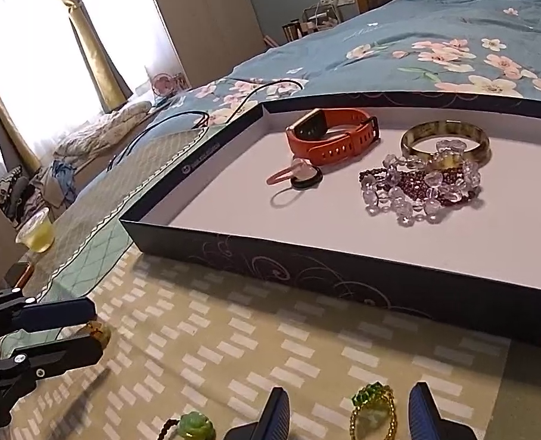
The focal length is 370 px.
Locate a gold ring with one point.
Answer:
[372, 425]

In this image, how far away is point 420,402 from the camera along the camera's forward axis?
0.091m

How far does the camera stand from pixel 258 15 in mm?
2701

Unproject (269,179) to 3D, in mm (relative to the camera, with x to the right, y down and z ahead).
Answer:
(-2, -31, 275)

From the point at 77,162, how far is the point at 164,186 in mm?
2067

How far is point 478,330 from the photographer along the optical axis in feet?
0.394

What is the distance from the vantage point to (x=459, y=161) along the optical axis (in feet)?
0.660

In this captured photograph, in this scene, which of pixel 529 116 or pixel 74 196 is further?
pixel 74 196

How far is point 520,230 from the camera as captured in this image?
6.02 inches

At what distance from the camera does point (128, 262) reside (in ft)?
0.881

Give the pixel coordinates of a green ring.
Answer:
(187, 434)

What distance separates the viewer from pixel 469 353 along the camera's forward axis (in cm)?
11.5

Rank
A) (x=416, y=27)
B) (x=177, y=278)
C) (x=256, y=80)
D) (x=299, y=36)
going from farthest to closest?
(x=299, y=36), (x=256, y=80), (x=416, y=27), (x=177, y=278)

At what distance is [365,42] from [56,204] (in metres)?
1.786

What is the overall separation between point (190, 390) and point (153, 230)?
11.0cm

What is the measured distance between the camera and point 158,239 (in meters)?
0.233

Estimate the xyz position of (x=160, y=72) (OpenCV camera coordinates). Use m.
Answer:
(-0.854, -1.131, 2.525)

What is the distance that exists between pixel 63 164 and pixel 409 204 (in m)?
2.219

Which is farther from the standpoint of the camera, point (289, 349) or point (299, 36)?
point (299, 36)
